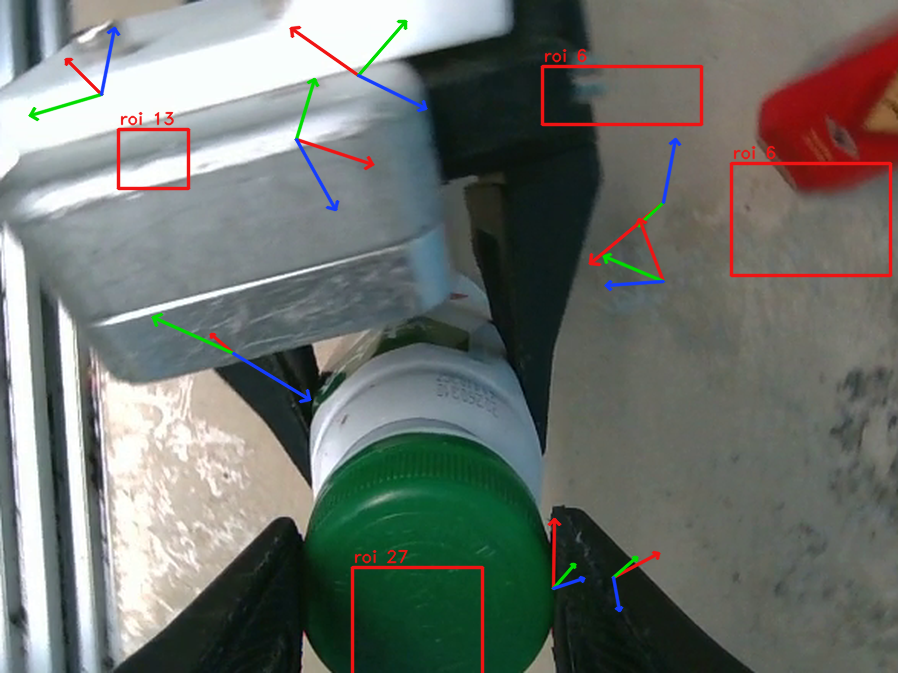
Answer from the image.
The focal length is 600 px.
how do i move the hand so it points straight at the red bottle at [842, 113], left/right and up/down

18.2 cm right, 4.0 cm up

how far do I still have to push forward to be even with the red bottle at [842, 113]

About 21.0 cm

